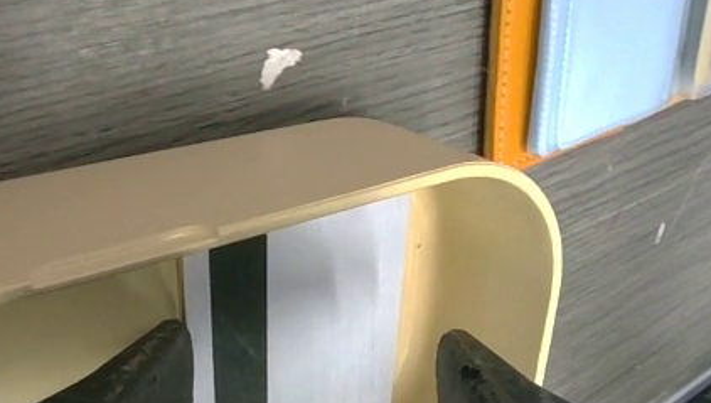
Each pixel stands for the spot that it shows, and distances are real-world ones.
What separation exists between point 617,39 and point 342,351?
0.359ft

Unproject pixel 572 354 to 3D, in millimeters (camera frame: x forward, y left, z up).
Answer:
(267, -79, -56)

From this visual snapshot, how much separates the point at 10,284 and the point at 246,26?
72 mm

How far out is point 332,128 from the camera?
5.70 inches

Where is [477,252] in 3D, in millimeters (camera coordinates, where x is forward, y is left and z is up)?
(182, -30, -13)

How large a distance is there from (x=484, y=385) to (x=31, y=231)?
6.9cm

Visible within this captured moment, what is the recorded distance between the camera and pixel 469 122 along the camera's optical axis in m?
0.189

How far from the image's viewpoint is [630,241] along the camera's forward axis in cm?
26.4

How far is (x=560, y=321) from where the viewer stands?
0.832 ft

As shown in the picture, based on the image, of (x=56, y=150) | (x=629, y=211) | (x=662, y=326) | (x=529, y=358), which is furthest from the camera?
(x=662, y=326)

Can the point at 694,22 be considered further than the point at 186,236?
Yes

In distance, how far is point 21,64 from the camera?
118mm

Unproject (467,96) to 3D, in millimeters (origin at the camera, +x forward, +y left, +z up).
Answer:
(186, -28, 26)

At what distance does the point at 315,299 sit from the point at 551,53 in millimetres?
84

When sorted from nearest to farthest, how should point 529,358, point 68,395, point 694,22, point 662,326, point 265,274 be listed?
point 68,395 → point 265,274 → point 529,358 → point 694,22 → point 662,326

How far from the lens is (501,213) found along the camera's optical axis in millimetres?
167

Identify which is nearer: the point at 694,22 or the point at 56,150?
the point at 56,150

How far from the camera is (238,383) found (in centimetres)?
16.2

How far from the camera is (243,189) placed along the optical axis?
11.7cm

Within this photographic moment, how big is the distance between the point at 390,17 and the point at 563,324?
141mm

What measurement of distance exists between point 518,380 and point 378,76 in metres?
0.081

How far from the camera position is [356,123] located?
0.148 metres
